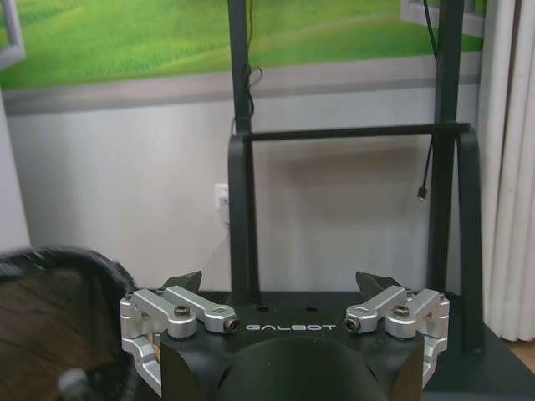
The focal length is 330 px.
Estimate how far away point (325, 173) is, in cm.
100.2
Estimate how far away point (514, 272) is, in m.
0.824
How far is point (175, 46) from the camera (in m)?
0.988
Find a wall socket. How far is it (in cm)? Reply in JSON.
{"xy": [221, 188], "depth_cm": 105.4}
